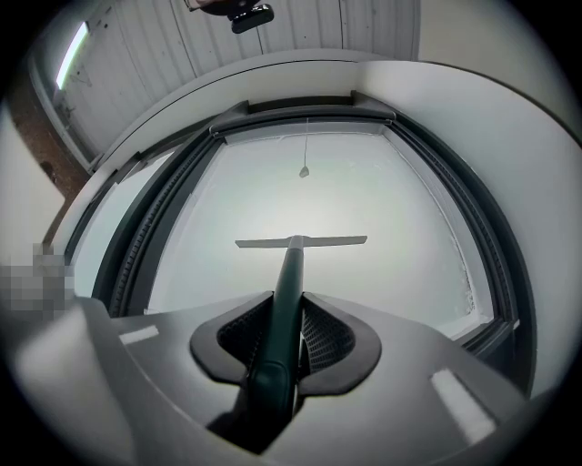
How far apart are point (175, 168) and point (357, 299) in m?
0.601

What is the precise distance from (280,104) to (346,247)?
126.6 centimetres

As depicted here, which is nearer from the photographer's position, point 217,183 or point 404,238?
point 404,238

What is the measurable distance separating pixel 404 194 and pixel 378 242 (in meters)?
0.184

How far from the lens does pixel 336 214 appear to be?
0.289 meters

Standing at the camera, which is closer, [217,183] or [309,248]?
[309,248]

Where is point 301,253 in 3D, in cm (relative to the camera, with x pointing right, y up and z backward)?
(1.2, -2.6, -14.2)

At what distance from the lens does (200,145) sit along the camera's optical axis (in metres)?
0.443

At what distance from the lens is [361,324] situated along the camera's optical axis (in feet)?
0.178

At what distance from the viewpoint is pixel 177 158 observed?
36.3cm

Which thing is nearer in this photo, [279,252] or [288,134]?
[279,252]

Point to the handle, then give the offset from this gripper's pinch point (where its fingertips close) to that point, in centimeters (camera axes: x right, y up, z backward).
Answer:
(288, 273), offset (0.6, 1.4, -0.9)

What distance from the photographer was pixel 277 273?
23.6 centimetres

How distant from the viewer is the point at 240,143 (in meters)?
0.562

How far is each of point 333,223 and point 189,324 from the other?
34.5 cm

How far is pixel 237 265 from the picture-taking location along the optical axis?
0.253 metres

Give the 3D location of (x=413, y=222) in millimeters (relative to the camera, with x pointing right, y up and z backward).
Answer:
(284, 13, -253)

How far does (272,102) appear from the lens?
904 mm
